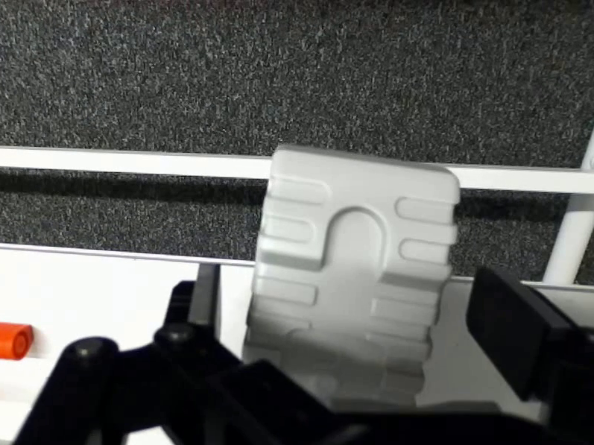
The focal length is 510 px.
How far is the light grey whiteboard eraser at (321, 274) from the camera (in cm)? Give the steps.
True size ≈ 5.5 cm
Edge pixels: (255, 265), (442, 293)
Size in the image = sqrt((442 - 255)^2 + (293 - 265)^2) = 189 px
Distance from the camera = focal length * true size / size in the image = 510 * 5.5 / 189 = 14.8 cm
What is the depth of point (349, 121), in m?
0.816
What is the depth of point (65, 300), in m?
0.242
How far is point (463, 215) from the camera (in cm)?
85.4
